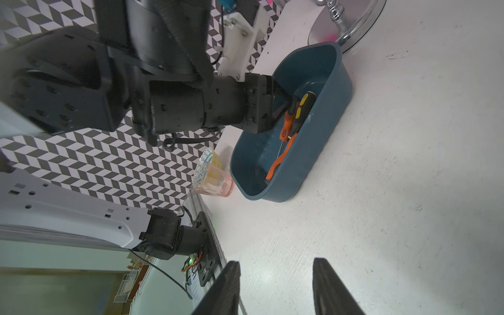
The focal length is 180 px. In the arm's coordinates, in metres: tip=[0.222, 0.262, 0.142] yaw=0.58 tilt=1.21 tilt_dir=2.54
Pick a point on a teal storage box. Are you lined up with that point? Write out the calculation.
Teal storage box: pixel (312, 69)
Spot straight below the gripper: (367, 277)
Offset right in the picture ≈ 0.008 m, ignoring height (the point only appears left of the landing spot because of the viewpoint)
Offset up in the picture ≈ 0.296 m
Picture right, in the arm's axes = (cos(yaw), sin(yaw)) = (cos(0.58), sin(0.58)) = (0.836, 0.548)
Picture up, in the arm's axes = (-sin(yaw), cos(yaw)) = (-0.548, 0.836)
Move = offset right · picture right + offset up · picture up = 0.008 · (0.836, 0.548) + 0.296 · (-0.548, 0.836) = (-0.156, 0.252) m
Target = tip + move = (0.222, 0.262) + (-0.156, 0.252) = (0.066, 0.514) m
Length of the move = √((-0.156)² + 0.252²) = 0.296 m
Lined up (within 0.02 m)? 0.296 ≥ 0.02, so no
